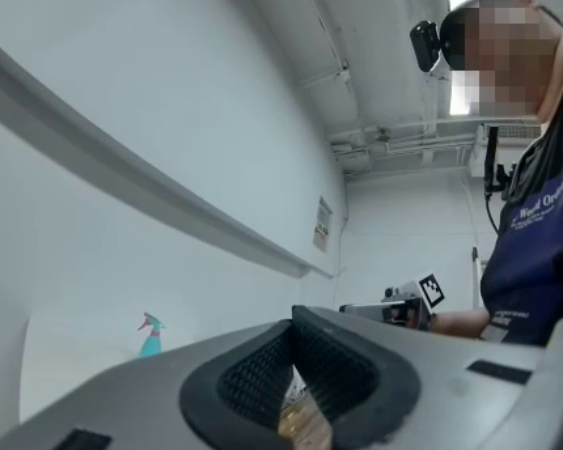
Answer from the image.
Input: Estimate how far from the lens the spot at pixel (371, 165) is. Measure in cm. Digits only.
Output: 257.7
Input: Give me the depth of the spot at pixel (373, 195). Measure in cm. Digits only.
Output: 266.6
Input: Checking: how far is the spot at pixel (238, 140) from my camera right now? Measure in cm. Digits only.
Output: 102.6
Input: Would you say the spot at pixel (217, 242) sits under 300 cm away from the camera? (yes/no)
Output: Yes
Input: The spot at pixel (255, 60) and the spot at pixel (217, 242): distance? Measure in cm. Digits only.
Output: 124.2
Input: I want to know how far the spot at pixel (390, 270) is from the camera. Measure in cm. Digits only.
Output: 215.8
